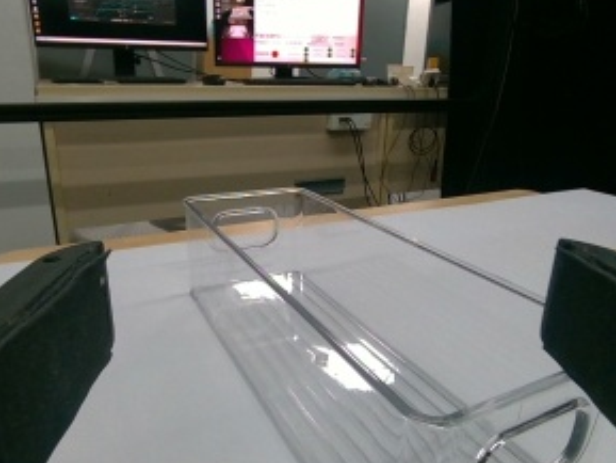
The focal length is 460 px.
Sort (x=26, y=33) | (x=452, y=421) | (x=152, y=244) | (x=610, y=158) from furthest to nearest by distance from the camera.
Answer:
1. (x=610, y=158)
2. (x=26, y=33)
3. (x=152, y=244)
4. (x=452, y=421)

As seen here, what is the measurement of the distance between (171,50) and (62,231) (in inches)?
32.00

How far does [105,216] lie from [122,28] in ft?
2.352

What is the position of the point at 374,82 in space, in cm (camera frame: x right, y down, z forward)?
(26.0, -59.8, 187.0)

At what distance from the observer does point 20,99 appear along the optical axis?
1.190m

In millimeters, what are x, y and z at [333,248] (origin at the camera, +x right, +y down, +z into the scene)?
(17, 12, 328)

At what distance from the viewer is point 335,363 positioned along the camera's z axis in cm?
16.4

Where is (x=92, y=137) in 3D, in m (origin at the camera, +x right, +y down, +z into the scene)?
(-0.641, -0.279, 1.329)

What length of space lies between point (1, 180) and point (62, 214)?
0.191 metres

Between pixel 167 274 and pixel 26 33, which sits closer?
pixel 167 274

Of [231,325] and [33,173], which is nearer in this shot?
[231,325]

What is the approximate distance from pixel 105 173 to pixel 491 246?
4.025ft

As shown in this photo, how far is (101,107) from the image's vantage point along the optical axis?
3.413 ft

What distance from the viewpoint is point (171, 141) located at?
4.728 ft

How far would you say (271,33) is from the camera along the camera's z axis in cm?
184.3

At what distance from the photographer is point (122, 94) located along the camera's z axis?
1320 mm

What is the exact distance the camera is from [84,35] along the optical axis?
1572mm

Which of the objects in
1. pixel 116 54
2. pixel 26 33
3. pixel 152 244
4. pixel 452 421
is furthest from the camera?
pixel 116 54

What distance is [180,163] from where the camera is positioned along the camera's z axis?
147.7 centimetres

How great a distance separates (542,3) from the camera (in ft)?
4.884

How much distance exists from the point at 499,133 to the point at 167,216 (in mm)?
1146

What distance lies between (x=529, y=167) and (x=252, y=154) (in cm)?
97.4
